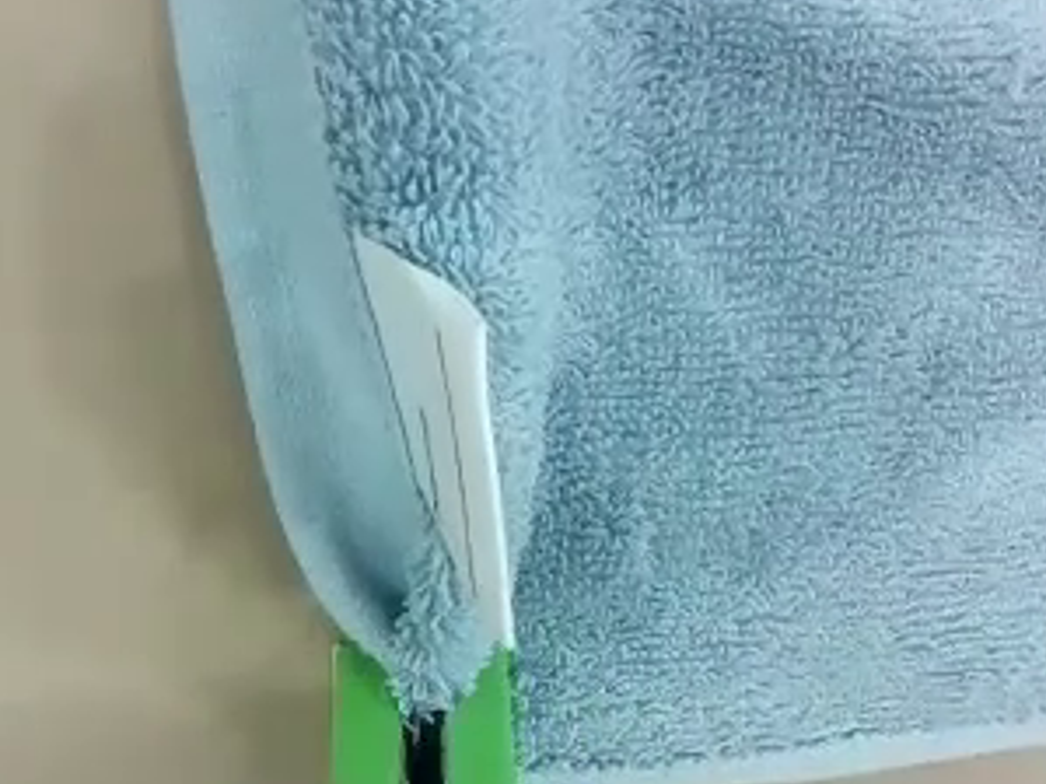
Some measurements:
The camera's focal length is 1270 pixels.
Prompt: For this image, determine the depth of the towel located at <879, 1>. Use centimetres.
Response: Around 12.9 cm.

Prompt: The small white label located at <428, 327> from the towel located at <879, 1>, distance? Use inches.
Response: Around 2.5 in.

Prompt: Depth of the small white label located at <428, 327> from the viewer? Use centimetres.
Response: Around 12.4 cm.

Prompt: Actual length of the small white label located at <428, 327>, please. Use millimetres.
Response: Around 40 mm.

